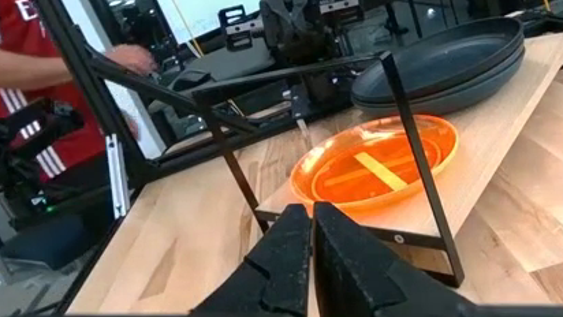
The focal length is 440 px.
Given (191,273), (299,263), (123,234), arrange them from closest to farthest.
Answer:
(299,263)
(191,273)
(123,234)

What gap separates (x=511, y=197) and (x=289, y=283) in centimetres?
38.0

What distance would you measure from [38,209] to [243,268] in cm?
91.4

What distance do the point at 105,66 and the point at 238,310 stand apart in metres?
0.755

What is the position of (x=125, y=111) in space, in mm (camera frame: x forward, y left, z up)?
(804, 287, 86)

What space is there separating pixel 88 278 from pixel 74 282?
0.023 m

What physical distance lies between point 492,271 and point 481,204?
0.278 ft

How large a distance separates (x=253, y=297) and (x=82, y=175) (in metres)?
0.913

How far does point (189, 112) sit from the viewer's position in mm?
766

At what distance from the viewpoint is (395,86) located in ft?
0.868

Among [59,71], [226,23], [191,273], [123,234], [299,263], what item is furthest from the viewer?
[59,71]

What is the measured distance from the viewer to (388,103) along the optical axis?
47.4 cm

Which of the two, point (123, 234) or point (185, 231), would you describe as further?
point (123, 234)

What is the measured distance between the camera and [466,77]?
1.430 ft

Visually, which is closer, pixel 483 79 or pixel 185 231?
pixel 483 79

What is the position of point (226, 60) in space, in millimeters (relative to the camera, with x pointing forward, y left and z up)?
(1277, 161, 282)

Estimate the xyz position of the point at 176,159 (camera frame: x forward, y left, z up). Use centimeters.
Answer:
(81.6, 19.3, -0.1)

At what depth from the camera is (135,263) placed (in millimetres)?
550

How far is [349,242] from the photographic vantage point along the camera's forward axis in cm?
8.2

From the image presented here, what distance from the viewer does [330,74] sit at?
2.469ft

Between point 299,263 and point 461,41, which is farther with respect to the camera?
point 461,41

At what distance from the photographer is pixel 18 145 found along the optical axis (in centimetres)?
82.1

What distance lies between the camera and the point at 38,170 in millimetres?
861
